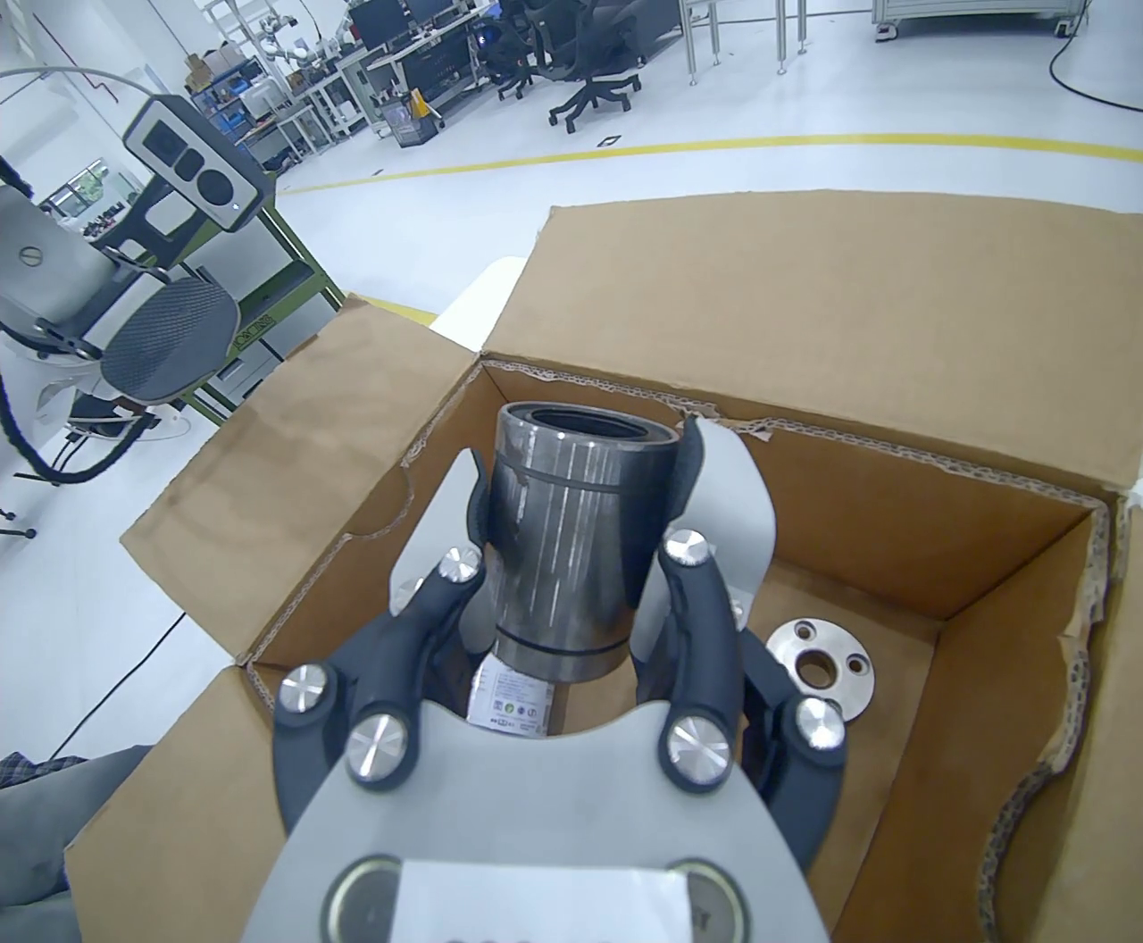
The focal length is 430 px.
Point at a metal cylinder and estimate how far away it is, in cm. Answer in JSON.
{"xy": [577, 505], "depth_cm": 9.6}
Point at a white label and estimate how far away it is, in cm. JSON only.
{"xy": [450, 902], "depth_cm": 4.5}
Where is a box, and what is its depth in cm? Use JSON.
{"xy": [930, 391], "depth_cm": 15.1}
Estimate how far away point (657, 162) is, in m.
2.183
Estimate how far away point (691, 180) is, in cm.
195.4
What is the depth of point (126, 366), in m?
0.170
